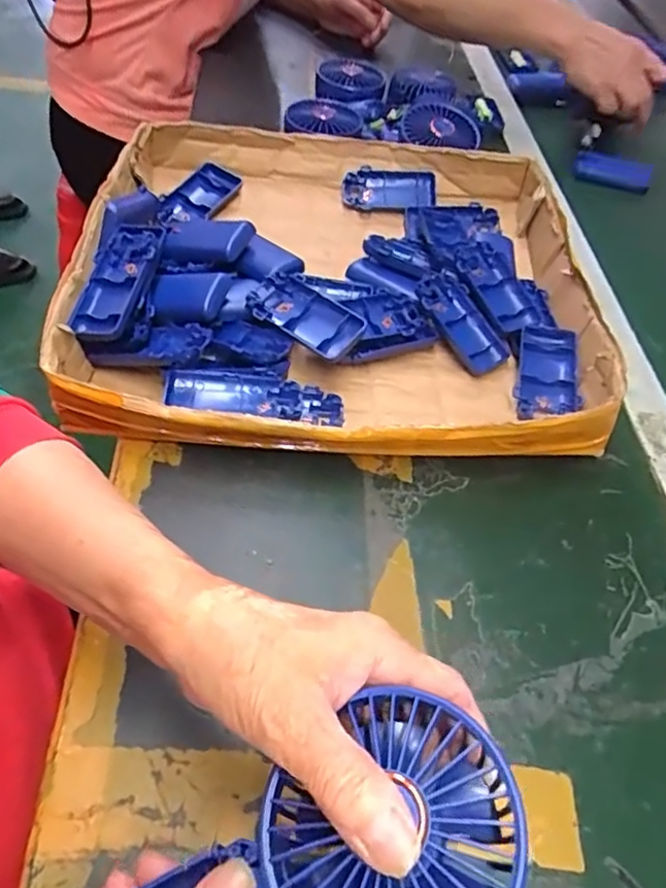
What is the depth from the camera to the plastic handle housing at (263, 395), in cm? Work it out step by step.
Edge pixels: (164, 383), (343, 404)
Real span across the line of sight ≈ 13.3 cm
Apparent span = √((343 - 164)² + (404 - 383)²) = 180 px
Focal length ≈ 620 px
Depth = focal length × real span / apparent span = 620 × 13.3 / 180 = 45.8 cm
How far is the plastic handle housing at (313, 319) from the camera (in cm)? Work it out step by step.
Edge pixels: (259, 287), (355, 345)
Real span across the line of sight ≈ 8.8 cm
Apparent span = √((355 - 259)² + (345 - 287)²) = 112 px
Depth = focal length × real span / apparent span = 620 × 8.8 / 112 = 48.7 cm
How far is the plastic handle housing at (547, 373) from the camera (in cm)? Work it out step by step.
Edge pixels: (547, 327), (547, 415)
Real span across the line of sight ≈ 7.1 cm
Apparent span = 415 - 327 = 88 px
Depth = focal length × real span / apparent span = 620 × 7.1 / 88 = 50.0 cm
